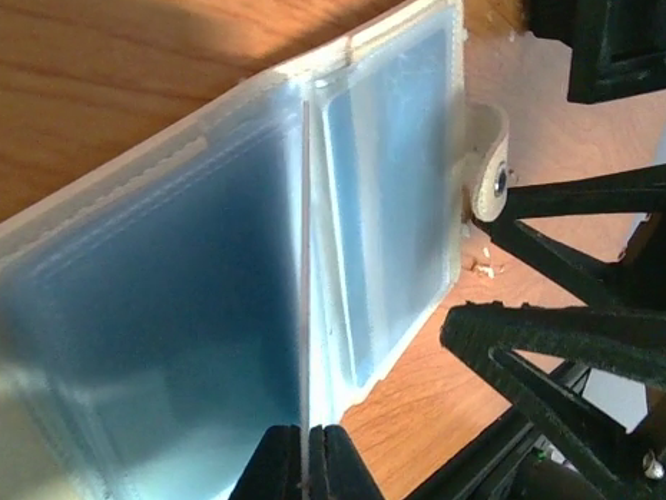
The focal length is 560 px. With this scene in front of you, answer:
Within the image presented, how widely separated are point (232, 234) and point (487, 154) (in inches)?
3.79

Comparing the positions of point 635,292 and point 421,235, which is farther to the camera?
point 635,292

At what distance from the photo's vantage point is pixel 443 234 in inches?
7.20

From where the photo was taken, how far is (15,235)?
73 mm

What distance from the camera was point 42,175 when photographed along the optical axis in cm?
7.5

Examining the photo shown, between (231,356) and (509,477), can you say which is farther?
(509,477)

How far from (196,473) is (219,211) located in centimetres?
5.6

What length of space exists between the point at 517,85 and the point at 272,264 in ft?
0.49

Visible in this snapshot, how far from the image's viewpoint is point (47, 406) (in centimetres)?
8.1

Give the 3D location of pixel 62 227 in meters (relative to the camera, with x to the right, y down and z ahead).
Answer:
(-0.039, -0.003, 0.078)

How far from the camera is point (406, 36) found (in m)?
0.13

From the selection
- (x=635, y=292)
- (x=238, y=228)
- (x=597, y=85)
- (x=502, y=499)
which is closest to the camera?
(x=238, y=228)

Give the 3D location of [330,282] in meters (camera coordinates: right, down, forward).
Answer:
(-0.001, 0.008, 0.134)

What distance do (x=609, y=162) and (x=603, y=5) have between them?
28.2 cm

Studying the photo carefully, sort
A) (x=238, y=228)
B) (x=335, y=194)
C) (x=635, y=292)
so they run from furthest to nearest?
(x=635, y=292)
(x=335, y=194)
(x=238, y=228)

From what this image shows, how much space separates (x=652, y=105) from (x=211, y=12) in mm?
534

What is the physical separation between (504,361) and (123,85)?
0.427ft

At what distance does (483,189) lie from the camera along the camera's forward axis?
17.4cm

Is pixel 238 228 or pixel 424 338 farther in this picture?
pixel 424 338

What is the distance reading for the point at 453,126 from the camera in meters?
0.17

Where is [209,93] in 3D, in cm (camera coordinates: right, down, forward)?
(-2.1, -2.7, 9.6)

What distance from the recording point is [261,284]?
0.11 metres

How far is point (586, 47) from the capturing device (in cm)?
18.1
